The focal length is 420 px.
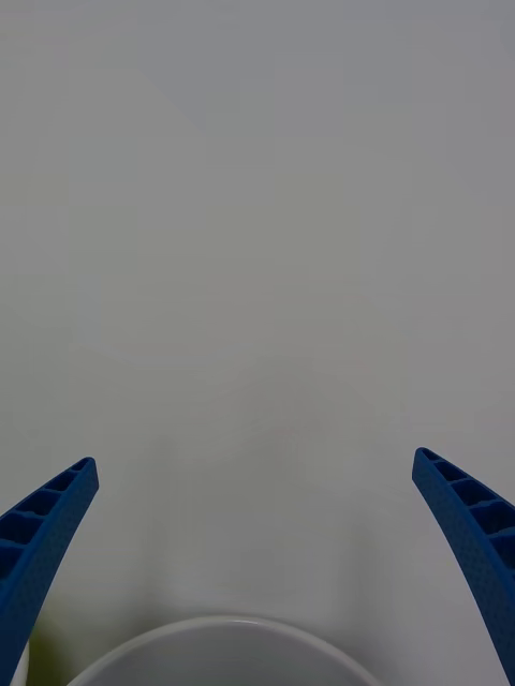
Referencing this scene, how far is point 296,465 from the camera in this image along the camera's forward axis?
0.758 ft

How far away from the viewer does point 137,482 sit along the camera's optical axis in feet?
0.796

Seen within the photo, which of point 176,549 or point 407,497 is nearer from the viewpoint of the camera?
point 407,497

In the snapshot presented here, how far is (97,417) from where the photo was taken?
241 millimetres

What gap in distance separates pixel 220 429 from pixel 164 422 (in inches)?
1.25

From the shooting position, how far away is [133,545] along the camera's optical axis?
0.835ft

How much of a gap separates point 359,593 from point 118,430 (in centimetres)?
17.0

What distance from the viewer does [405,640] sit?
0.250 metres

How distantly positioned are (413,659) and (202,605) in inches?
5.21

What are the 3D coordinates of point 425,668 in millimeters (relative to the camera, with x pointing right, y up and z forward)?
(105, -196, 253)

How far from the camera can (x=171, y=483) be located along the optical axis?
9.47 inches

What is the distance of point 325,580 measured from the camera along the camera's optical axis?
9.66 inches

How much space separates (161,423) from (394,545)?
0.147 meters

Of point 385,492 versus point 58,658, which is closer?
point 385,492

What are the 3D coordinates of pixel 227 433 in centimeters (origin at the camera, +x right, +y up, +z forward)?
(-1.4, -4.8, 23.4)

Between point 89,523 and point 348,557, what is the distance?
155 mm

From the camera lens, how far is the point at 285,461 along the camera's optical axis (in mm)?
231

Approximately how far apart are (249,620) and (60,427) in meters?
0.163

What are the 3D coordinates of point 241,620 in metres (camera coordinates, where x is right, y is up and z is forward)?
(-0.007, -0.167, 0.255)

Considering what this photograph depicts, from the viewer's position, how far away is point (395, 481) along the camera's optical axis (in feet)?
0.747
